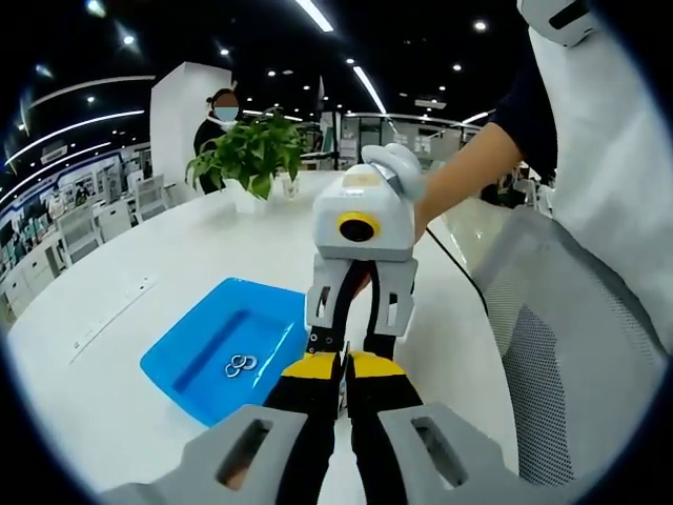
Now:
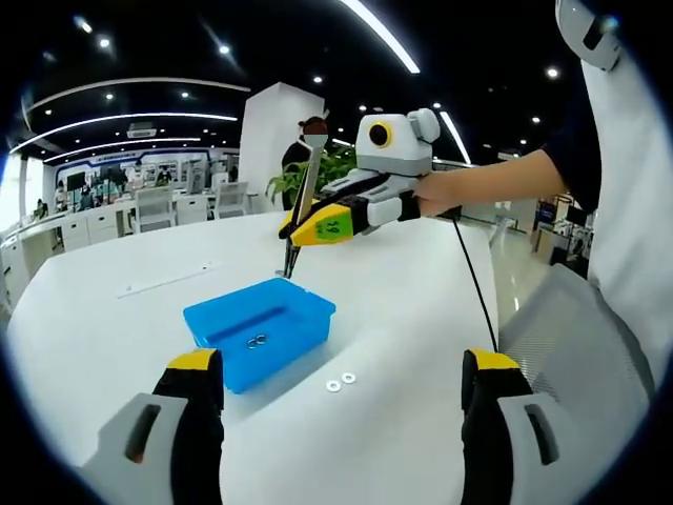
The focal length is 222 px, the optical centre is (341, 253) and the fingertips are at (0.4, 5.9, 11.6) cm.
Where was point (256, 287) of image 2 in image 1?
[208, 298]
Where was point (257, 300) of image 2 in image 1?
[214, 313]
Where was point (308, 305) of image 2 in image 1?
[273, 303]
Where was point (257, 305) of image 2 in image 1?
[216, 320]
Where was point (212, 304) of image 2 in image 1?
[169, 338]
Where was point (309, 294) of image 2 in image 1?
[269, 287]
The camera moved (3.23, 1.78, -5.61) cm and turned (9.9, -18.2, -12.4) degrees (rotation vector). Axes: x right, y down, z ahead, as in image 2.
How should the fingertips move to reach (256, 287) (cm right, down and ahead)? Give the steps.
Match in image 1: (208, 298)
Lens distortion: large, but it has little effect on this depth
Without the rotation = (208, 298) rotated by (-9.9, 18.2, 12.4) degrees = (278, 311)
Disparity in y = 311 - 287 = 24 px
Pixels from centre = 311 - 253 = 58 px
Depth = (focal length × move down - pixels from centre × move ahead) / disparity = (222 × 1.78 - 58 × (-5.61)) / 24 = (395.16 - (-325.38)) / 24 = 720.54 / 24 = 30.0 cm
Right of the camera ≈ -12.2 cm
Down from the camera ≈ 5.0 cm
From the fingertips = (right, down, depth) - fingertips = (-12.2, 5.0, 30.0) - (0.4, 5.9, 11.6) = (-12.6, -0.9, 18.4) cm
Between the fingers? no
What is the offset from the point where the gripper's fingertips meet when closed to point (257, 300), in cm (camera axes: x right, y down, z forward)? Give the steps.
Match in image 1: (214, 313)
Lens distortion: large, but it has little effect on this depth
Without the rotation = (214, 313) rotated by (-9.9, 18.2, 12.4) degrees = (279, 326)
Disparity in y = 326 - 300 = 26 px
Pixels from centre = 326 - 253 = 73 px
Depth = (focal length × move down - pixels from centre × move ahead) / disparity = (222 × 1.78 - 73 × (-5.61)) / 26 = (395.16 - (-409.53)) / 26 = 804.69 / 26 = 30.9 cm
Right of the camera ≈ -12.6 cm
Down from the camera ≈ 7.0 cm
From the fingertips = (right, down, depth) - fingertips = (-12.6, 7.0, 30.9) - (0.4, 5.9, 11.6) = (-13.0, 1.1, 19.3) cm
Between the fingers? no
